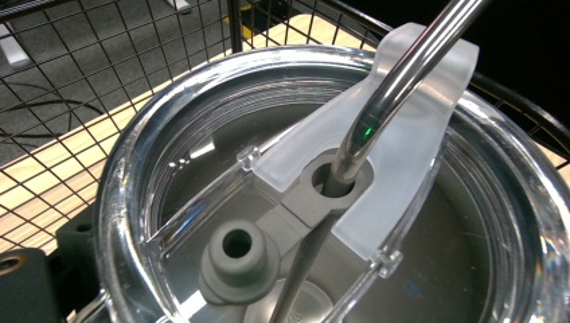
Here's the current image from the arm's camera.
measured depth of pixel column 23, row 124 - 1.044 m
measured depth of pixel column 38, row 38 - 1.292 m
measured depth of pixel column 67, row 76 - 1.185 m
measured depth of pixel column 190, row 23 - 1.429 m
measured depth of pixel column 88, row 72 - 1.202 m
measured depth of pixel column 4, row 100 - 1.096 m
